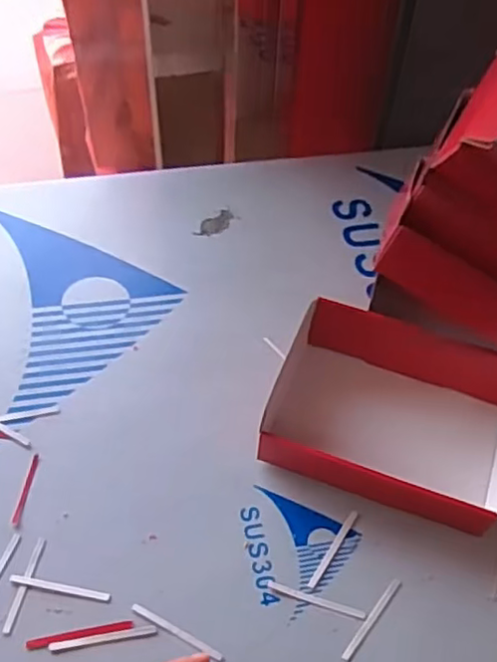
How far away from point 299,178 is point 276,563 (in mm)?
418

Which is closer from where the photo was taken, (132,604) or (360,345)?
(132,604)

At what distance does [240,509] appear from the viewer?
17.47 inches

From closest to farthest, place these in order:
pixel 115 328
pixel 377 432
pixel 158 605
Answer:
pixel 158 605
pixel 377 432
pixel 115 328

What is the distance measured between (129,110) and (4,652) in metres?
0.726

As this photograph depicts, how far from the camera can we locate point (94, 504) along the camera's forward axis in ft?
1.438

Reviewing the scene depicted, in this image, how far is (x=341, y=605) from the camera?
39.9cm

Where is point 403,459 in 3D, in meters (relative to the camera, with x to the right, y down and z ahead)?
(0.118, 0.100, 0.477)

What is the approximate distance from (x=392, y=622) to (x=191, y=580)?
0.137 metres

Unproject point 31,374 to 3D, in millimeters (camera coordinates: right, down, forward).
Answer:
(-173, 38, 510)

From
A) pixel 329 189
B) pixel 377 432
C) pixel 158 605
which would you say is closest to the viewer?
pixel 158 605

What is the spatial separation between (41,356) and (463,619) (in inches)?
14.80

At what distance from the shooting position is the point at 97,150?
962 millimetres

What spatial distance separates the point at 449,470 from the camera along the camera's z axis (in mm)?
472

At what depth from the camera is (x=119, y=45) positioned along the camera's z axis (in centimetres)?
87.7

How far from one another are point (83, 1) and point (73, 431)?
0.579 m

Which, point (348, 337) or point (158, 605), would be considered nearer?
point (158, 605)

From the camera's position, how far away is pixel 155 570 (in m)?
0.408

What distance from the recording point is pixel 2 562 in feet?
1.324

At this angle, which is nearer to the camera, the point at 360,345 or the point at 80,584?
the point at 80,584

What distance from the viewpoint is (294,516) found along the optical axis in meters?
0.442

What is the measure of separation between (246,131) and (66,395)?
38.6 cm

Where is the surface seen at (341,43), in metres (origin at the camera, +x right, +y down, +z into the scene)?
(0.090, -0.270, 0.692)
